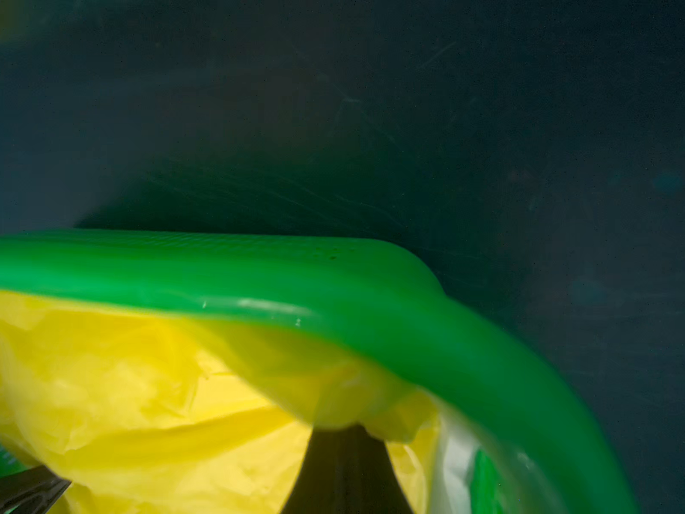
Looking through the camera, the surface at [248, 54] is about 0.130m away.
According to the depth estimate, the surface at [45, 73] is 0.168m from the camera.
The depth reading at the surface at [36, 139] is 0.188m.
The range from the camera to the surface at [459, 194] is 0.126m.
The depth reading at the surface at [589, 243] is 0.119m.
